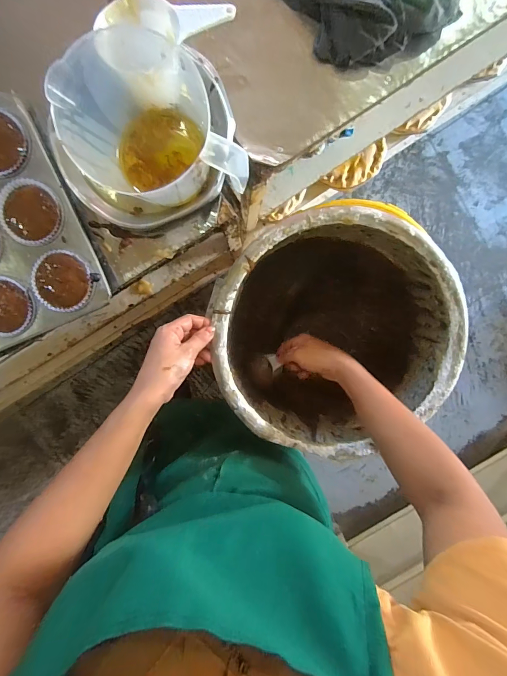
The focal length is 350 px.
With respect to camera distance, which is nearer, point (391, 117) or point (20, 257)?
point (20, 257)

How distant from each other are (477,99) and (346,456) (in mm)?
1417

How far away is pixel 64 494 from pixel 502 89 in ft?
5.778

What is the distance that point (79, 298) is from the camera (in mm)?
422

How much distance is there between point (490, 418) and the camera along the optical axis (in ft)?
4.606

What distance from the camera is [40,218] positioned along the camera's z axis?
0.412m

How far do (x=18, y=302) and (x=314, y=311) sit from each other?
54.9 centimetres

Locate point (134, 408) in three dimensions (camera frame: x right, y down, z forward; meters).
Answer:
(-0.133, 0.078, 0.390)

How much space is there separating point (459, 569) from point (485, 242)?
1.411m

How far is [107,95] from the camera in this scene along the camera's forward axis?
34.7 centimetres

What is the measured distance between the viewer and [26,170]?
0.404 m

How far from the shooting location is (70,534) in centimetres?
33.7

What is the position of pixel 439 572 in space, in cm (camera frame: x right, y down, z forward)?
(13.5, 17.0, 25.3)

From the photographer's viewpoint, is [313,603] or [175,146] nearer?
[313,603]

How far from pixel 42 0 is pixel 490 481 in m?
1.862

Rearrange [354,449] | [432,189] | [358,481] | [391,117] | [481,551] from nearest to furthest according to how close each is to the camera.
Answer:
[481,551], [354,449], [391,117], [432,189], [358,481]

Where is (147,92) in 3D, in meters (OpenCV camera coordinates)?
(-0.112, -0.258, 0.367)

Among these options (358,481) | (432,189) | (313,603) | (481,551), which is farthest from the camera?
(358,481)

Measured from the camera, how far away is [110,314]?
0.713m

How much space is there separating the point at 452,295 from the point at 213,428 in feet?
1.418

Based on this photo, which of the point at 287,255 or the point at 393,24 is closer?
the point at 393,24

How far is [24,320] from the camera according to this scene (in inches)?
16.79

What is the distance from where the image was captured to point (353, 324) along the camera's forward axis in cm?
74.4
